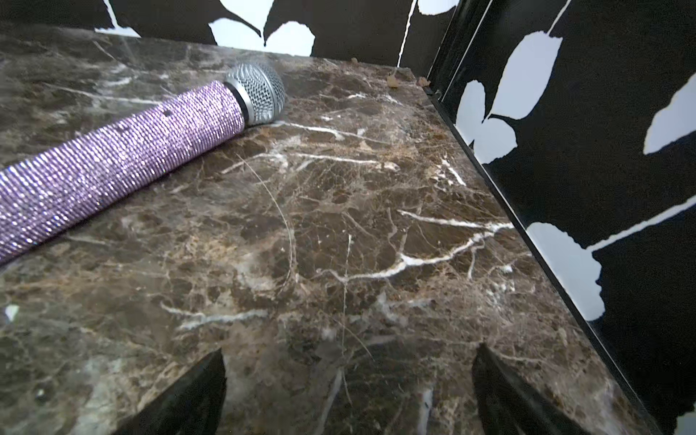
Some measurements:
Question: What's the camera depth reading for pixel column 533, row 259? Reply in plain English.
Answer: 21.8 cm or so.

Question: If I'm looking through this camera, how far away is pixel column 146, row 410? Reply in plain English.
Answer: Approximately 6.6 cm.

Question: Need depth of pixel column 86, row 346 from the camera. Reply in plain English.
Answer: The depth is 12.1 cm.

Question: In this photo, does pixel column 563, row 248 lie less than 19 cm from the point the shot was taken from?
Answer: No

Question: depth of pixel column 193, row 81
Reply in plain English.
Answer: Maybe 25.1 cm.

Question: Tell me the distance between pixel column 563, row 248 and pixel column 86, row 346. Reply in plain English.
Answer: Close to 39.2 cm.

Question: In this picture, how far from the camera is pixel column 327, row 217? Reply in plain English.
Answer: The camera is 19.5 cm from pixel column 327, row 217.

